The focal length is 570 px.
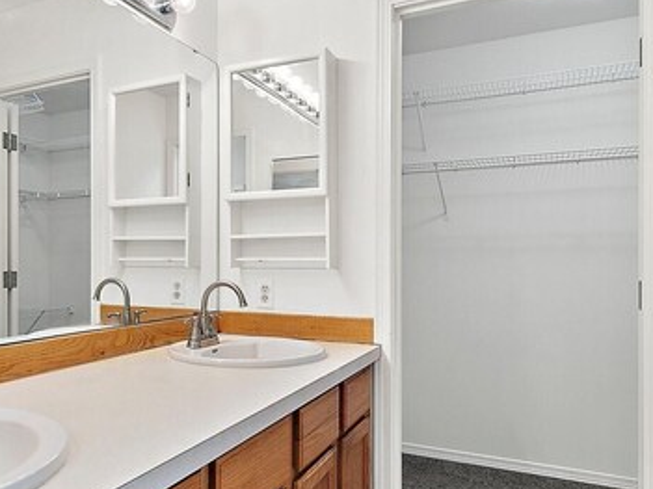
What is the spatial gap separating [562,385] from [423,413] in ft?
2.47

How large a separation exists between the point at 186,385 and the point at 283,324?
33.4 inches

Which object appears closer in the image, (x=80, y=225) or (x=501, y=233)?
(x=80, y=225)

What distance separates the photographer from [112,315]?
1752 millimetres

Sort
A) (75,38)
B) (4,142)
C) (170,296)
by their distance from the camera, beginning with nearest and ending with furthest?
(4,142)
(75,38)
(170,296)

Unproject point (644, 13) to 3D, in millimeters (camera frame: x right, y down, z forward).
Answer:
(894, -656, 1854)

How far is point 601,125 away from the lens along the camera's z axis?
3.19 metres

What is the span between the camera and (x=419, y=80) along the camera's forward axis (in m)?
3.58

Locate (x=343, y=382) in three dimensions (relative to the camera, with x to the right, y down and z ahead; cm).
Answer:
(4, 40, 166)

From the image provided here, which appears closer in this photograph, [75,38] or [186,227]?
[75,38]

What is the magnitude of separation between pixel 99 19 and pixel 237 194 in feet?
2.54

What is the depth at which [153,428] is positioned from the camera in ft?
3.13

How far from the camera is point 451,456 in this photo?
11.0 ft

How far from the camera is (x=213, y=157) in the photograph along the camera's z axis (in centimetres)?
229

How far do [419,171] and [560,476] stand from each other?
1.82m

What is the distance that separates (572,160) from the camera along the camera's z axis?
318 cm

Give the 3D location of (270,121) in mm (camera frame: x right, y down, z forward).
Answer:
(-224, -466, 2200)

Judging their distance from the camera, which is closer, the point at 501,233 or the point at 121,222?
the point at 121,222

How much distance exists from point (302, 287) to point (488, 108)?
5.98ft

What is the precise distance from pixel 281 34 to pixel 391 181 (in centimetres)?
74

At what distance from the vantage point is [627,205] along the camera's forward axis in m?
3.14

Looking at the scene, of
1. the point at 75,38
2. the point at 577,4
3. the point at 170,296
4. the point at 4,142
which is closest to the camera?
the point at 4,142

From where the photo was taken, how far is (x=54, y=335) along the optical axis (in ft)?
4.79
